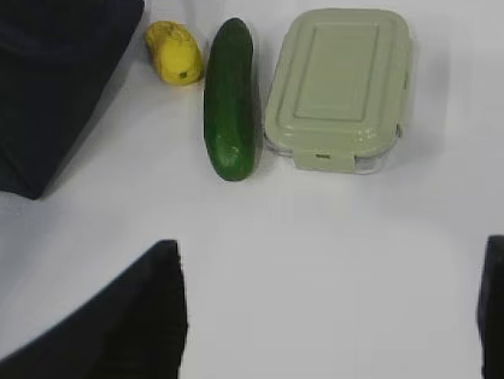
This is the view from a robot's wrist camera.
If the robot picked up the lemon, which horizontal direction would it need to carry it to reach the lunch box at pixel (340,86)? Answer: right
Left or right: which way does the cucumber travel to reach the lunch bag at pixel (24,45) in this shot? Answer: left
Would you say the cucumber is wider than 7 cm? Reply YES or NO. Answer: NO
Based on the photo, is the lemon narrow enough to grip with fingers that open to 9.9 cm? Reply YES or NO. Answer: YES
